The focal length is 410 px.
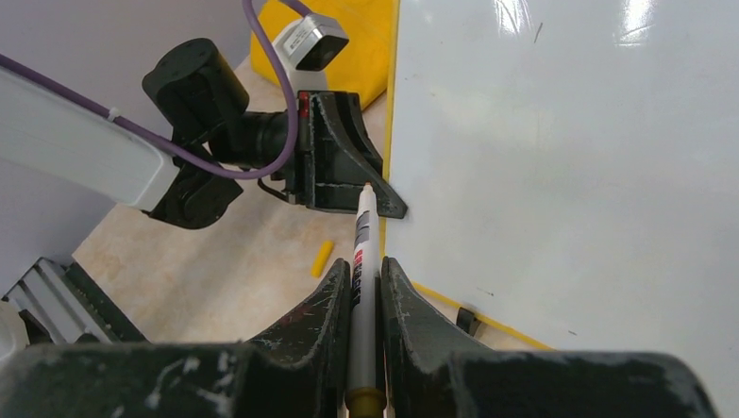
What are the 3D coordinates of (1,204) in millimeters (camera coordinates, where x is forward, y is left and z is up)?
(587, 524, 7)

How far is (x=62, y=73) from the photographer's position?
1.913ft

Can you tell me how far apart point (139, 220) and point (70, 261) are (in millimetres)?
183

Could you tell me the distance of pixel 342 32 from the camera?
338 mm

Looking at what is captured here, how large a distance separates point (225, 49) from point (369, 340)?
773 millimetres

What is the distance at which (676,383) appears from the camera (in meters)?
0.031

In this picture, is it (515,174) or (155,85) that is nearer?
(515,174)

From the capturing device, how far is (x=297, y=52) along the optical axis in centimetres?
32.9

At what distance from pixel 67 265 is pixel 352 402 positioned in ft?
2.527

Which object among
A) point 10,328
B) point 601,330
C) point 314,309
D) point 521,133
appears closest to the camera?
point 314,309

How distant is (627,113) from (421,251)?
182 mm

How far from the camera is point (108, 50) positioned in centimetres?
61.5

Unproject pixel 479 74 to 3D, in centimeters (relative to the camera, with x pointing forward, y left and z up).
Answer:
(26.3, -7.2, 8.8)

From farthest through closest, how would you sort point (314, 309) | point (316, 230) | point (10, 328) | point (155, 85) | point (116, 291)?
point (116, 291), point (316, 230), point (10, 328), point (155, 85), point (314, 309)

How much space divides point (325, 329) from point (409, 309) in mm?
22

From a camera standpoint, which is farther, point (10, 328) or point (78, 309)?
point (78, 309)

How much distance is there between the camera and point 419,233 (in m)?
0.340

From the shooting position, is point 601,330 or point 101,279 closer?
point 601,330

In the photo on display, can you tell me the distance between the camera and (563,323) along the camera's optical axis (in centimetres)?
30.1

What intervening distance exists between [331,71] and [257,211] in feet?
0.726

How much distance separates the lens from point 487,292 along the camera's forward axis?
32.6cm

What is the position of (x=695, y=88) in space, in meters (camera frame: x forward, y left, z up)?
(0.203, -0.167, 0.062)

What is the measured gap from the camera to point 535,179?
0.881 ft
